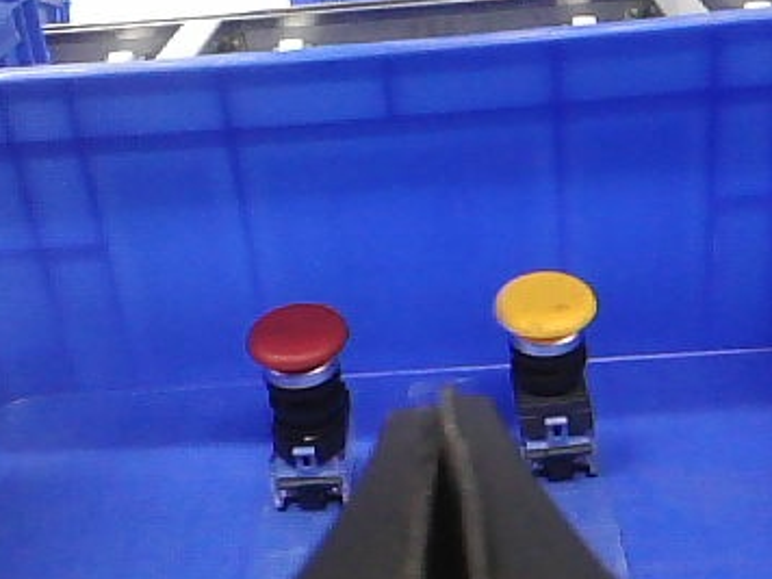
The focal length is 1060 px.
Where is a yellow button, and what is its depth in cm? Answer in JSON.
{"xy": [545, 304], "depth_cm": 40.4}
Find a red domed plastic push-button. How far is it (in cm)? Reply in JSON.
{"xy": [300, 337], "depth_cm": 40.6}
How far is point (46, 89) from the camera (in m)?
0.449
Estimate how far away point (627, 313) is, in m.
0.490
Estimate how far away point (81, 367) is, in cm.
50.6
